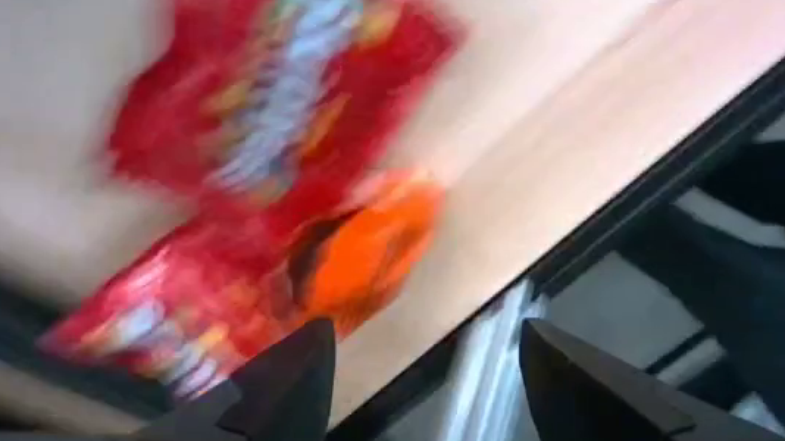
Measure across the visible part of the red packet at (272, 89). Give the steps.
True size ≈ 5.9 cm
Edge pixels: (171, 45), (384, 138)
Size in pixels = √((384 − 171)² + (138 − 45)²) = 232 px
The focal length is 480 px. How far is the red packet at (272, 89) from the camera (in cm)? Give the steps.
Depth = focal length × true size ÷ size in pixels = 480 × 5.9 ÷ 232 = 12.2 cm
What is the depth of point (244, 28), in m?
0.113
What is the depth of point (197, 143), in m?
0.123
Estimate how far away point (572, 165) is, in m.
0.166
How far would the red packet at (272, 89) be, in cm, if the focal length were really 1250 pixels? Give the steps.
Depth = focal length × true size ÷ size in pixels = 1250 × 5.9 ÷ 232 = 31.8 cm
